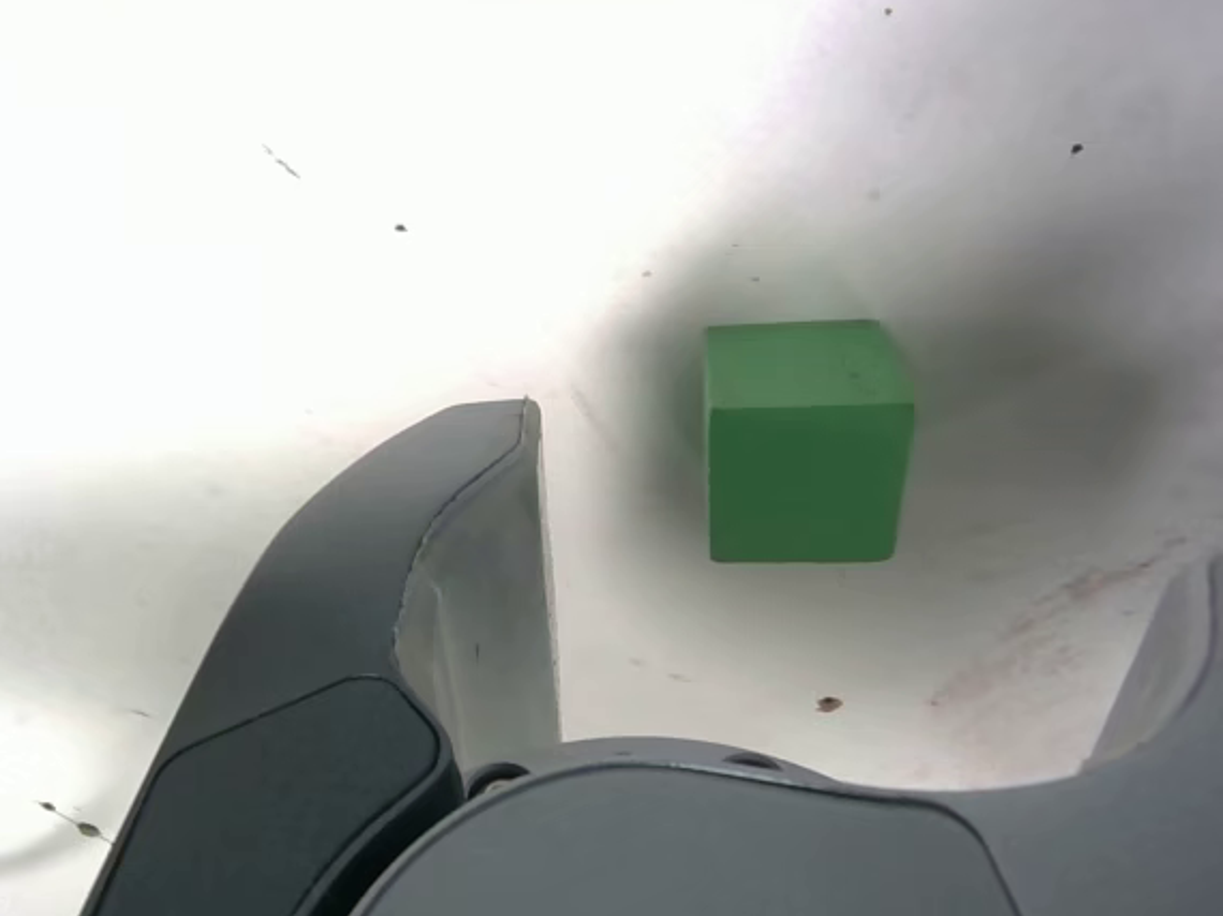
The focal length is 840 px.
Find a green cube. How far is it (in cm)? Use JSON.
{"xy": [807, 438], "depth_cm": 16.8}
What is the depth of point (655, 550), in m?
0.240
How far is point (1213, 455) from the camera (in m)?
0.200
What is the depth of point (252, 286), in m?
0.210
